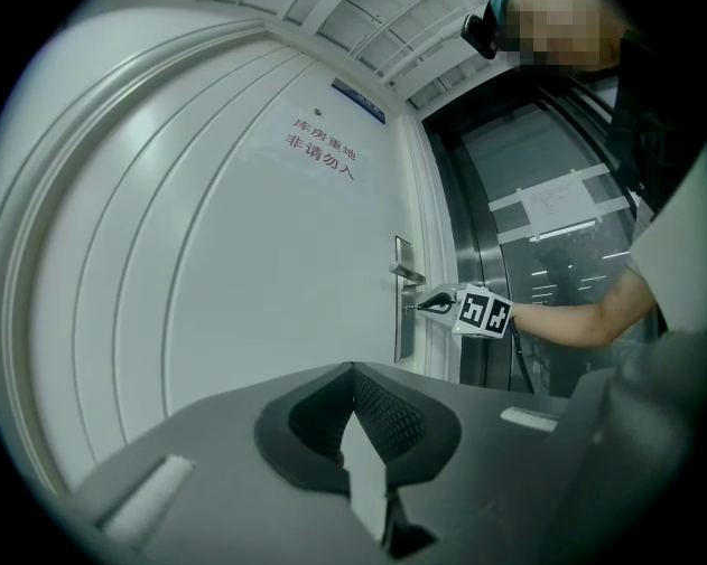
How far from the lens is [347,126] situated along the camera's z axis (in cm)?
41.1

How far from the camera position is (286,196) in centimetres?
27.1

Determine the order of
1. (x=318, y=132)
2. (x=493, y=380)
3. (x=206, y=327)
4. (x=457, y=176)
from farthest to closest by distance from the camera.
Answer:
(x=457, y=176), (x=493, y=380), (x=318, y=132), (x=206, y=327)

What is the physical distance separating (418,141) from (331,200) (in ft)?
2.325

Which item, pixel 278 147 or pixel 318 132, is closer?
pixel 278 147

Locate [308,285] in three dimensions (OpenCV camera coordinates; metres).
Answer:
(-0.076, 0.006, 0.280)

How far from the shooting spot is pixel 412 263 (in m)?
0.476

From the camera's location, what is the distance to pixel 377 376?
0.289ft

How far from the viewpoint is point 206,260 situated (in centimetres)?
18.7

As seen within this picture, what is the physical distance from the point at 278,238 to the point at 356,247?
0.165 m

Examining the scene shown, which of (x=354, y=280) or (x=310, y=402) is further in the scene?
(x=354, y=280)

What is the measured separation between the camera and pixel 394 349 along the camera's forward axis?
1.270 feet

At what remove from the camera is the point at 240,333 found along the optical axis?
20.4 cm

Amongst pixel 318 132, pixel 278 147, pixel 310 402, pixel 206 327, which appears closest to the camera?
pixel 310 402

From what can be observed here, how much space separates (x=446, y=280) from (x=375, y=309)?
29.1cm

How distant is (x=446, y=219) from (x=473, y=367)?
61.8cm

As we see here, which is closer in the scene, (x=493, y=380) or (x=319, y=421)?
(x=319, y=421)

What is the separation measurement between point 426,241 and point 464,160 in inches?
31.57

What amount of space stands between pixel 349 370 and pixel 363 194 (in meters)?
0.410

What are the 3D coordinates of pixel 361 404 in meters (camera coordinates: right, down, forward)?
(0.005, 0.077, 0.093)

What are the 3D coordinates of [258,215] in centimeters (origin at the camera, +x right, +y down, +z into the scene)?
(-15.3, -10.8, 23.9)

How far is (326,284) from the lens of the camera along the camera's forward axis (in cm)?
30.1

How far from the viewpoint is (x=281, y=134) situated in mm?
274
